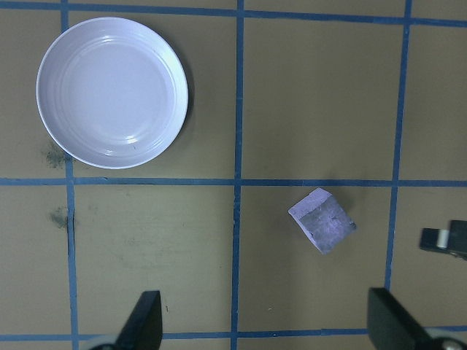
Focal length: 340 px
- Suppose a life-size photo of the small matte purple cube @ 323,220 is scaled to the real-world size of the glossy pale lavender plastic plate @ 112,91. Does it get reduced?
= no
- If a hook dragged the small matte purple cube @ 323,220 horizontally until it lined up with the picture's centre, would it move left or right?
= left
